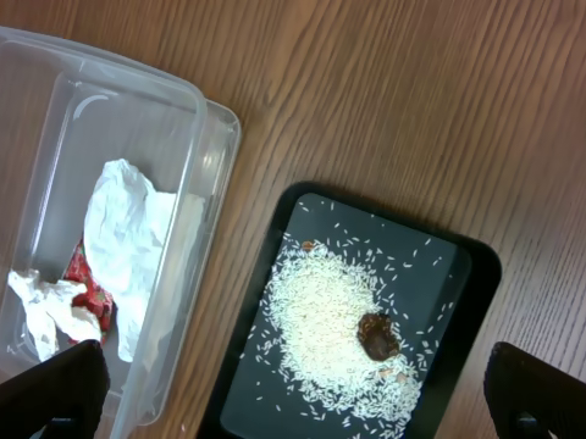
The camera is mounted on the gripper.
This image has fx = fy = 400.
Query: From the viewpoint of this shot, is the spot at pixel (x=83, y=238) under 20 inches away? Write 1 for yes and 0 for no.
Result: 1
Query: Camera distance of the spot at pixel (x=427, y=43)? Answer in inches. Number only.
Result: 13.6
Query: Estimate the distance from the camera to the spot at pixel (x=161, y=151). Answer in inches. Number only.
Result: 14.8
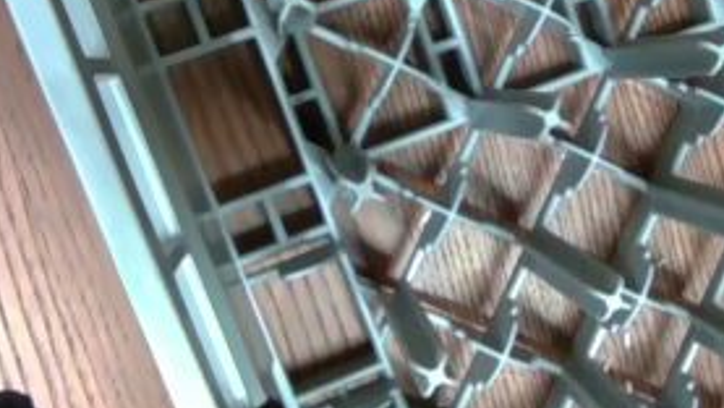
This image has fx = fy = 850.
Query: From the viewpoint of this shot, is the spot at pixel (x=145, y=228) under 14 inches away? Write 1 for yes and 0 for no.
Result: 1
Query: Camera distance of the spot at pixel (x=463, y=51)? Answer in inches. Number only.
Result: 11.4
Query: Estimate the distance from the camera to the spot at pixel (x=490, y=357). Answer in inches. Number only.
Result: 12.0
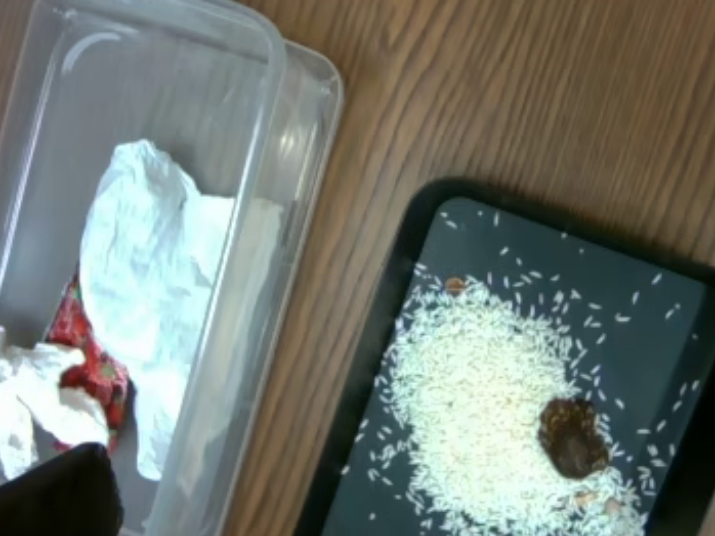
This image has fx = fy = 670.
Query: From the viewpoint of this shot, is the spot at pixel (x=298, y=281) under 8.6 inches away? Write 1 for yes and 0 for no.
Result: 0
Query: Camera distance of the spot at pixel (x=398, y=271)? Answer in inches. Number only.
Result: 14.6
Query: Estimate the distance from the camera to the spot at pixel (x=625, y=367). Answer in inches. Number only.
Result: 13.7
